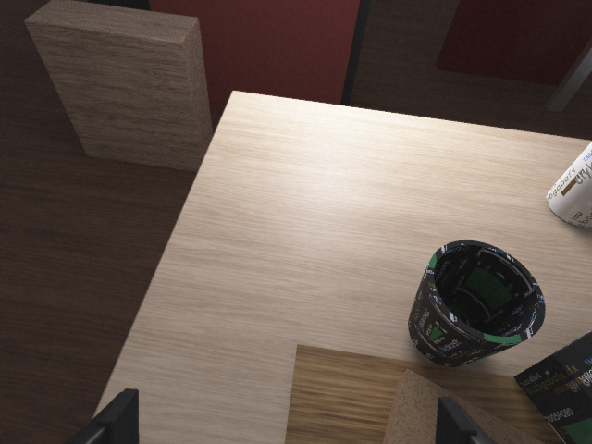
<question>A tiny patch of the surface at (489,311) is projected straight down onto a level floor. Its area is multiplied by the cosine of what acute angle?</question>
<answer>82 deg</answer>
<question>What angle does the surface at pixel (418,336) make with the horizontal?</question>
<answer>81 deg</answer>
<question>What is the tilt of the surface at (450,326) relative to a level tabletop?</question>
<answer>87 deg</answer>
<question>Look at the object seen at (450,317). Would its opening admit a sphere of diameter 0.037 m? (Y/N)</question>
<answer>Y</answer>
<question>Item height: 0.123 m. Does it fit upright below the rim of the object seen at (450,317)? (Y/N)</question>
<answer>N</answer>
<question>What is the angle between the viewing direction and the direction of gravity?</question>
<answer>39 deg</answer>
